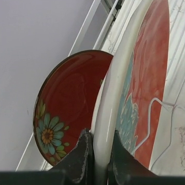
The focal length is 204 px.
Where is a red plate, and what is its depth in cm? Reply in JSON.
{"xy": [70, 98], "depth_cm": 24.0}
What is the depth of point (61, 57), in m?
0.387
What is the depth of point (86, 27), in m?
0.411
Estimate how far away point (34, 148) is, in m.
0.400
